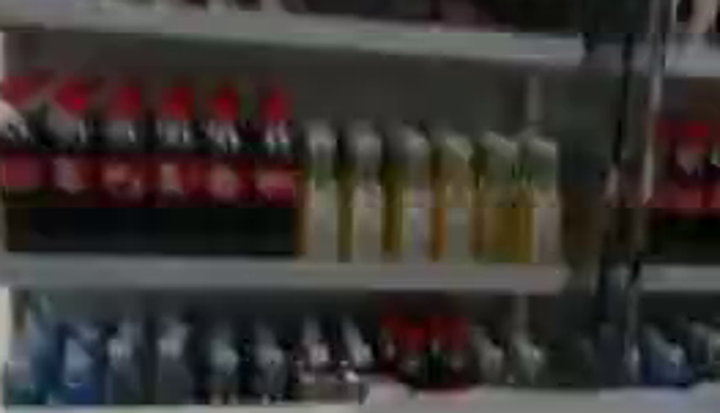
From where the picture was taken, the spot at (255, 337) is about 1.51 meters away.
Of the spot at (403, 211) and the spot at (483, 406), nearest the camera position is the spot at (483, 406).
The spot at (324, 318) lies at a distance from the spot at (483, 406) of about 0.96 meters.
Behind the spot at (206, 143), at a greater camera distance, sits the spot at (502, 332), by 0.21 meters.
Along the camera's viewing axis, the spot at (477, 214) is 1.45 meters out.
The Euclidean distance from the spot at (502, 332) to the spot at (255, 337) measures 0.43 meters.
